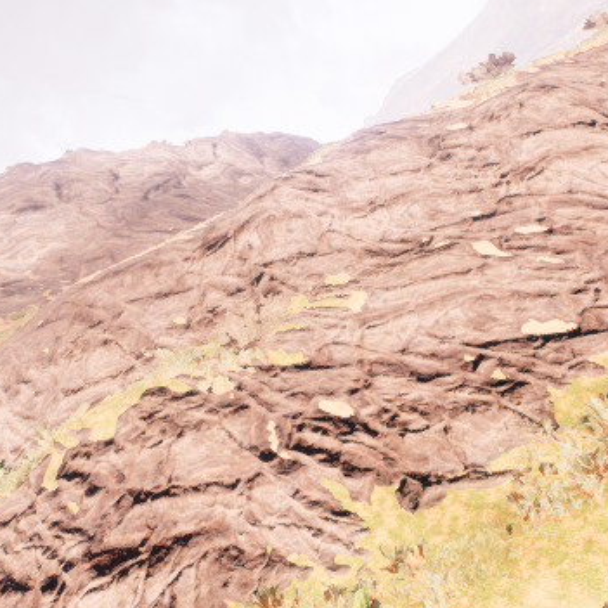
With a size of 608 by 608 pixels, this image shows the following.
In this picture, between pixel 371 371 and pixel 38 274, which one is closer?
pixel 371 371

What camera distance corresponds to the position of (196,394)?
23.6 feet

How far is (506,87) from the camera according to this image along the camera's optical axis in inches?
455

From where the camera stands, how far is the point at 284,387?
6.84 meters

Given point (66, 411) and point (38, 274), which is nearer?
point (66, 411)

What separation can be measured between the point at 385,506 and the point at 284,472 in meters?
1.16

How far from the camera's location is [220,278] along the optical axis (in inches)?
421

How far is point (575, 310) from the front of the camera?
21.0 ft

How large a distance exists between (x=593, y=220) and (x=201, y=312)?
21.6 feet

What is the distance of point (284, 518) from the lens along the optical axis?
5299mm

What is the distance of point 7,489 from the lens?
7557mm

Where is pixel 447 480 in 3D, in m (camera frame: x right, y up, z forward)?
(1.32, -1.62, 5.06)

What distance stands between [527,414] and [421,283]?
293 cm

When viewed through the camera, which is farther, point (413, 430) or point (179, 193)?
point (179, 193)

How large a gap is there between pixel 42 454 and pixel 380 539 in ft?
18.5

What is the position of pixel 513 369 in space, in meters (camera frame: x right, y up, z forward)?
(2.27, -0.71, 5.97)

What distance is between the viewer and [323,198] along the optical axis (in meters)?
11.0

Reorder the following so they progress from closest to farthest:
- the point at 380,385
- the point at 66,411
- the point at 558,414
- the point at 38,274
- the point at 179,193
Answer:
the point at 558,414
the point at 380,385
the point at 66,411
the point at 38,274
the point at 179,193

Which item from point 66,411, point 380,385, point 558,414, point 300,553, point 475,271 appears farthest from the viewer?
point 66,411

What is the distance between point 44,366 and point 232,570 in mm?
7465

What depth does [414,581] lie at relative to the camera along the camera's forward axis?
4.13m

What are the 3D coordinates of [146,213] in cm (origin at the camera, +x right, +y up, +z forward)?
(-844, 483, 2980)

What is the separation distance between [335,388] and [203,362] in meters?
2.07
